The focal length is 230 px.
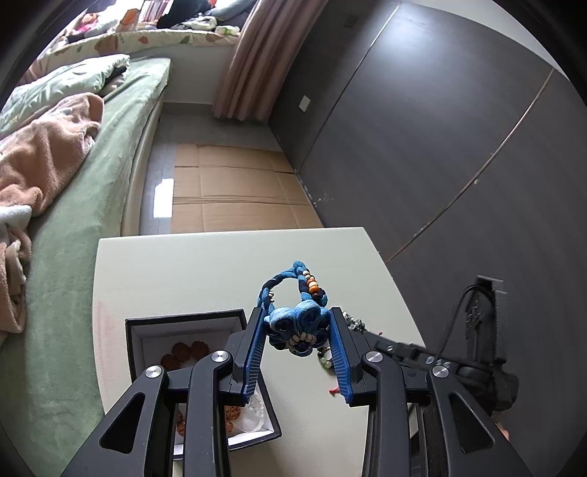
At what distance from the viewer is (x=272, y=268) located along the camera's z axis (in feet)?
0.961

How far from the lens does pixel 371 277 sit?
35.4 centimetres

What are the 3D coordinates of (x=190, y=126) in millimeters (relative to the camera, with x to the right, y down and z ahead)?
(-685, -843, 1186)

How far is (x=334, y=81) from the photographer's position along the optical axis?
2.935 feet

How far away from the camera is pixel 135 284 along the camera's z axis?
0.204 meters

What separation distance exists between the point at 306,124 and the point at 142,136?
34.89 inches

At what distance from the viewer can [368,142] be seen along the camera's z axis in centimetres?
79.4

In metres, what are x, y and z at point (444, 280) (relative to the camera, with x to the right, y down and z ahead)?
(0.461, 0.079, 0.583)

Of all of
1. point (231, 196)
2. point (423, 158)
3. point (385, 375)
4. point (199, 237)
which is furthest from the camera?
point (231, 196)

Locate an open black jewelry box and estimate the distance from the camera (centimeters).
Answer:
[147, 330], 15.6 centimeters

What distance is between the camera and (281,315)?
4.06 inches

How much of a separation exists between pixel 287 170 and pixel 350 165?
482 millimetres

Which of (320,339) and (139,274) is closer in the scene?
(320,339)

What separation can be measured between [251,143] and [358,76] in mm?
795

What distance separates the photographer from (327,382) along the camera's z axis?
0.758ft

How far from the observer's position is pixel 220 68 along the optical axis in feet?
3.489

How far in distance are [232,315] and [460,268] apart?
25.37 inches

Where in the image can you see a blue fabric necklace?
(297, 323)

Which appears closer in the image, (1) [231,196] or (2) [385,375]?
(2) [385,375]
